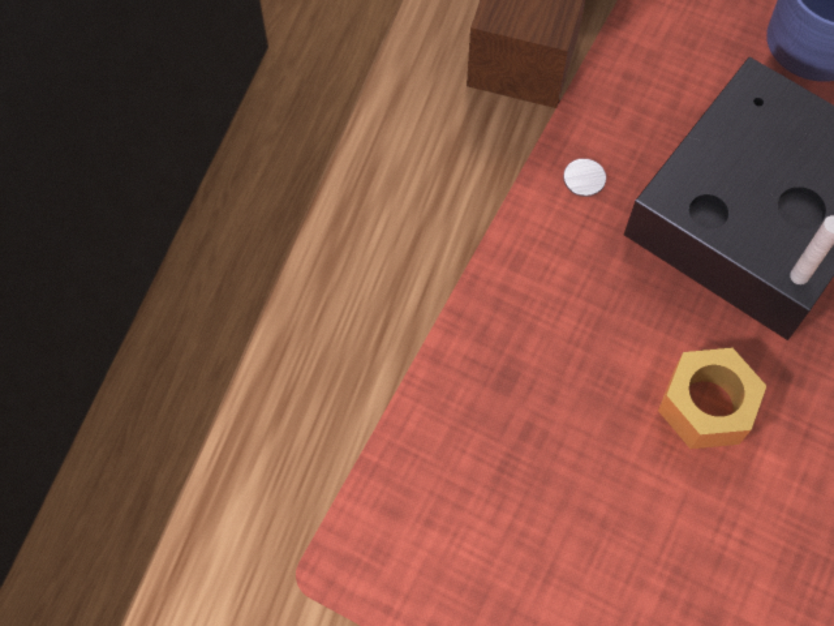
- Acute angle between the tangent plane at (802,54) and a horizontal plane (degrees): 88
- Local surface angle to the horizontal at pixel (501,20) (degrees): 0
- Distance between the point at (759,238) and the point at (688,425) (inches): 3.6
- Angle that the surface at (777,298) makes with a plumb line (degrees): 1
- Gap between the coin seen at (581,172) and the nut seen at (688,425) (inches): 3.8
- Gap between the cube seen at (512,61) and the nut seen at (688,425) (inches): 5.9
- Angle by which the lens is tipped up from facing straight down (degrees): 24
